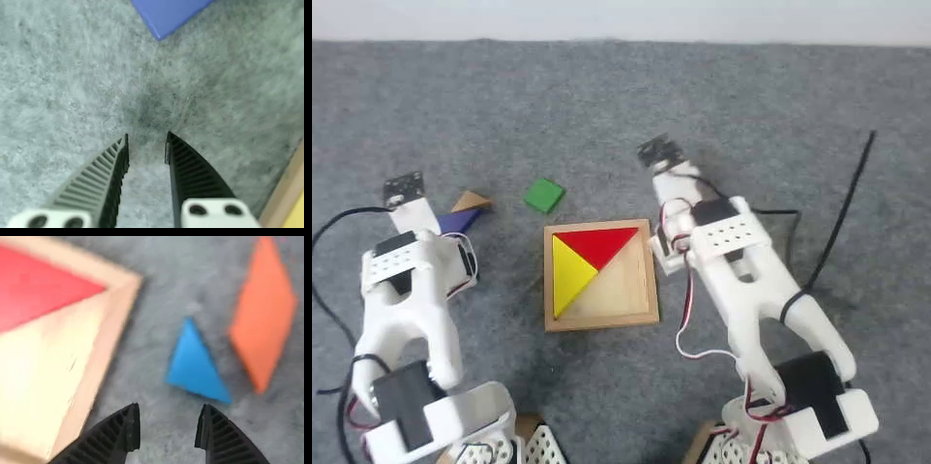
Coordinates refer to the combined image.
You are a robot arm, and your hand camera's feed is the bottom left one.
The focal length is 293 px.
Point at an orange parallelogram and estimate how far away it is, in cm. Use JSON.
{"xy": [264, 313], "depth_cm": 13.8}
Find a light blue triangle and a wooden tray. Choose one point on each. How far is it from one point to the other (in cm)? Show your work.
Light blue triangle: at (194, 363), depth ≈ 14.3 cm
Wooden tray: at (106, 342), depth ≈ 13.9 cm
Offset across the image ≈ 4.3 cm
Depth offset = 14.3 − 13.9 = 0.4 cm
Straight-line distance = √(offset across the image² + depth offset²) = √(4.3² + 0.4²) = 4.3 cm
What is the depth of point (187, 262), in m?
0.142
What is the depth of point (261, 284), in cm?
13.5
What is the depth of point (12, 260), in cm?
13.2
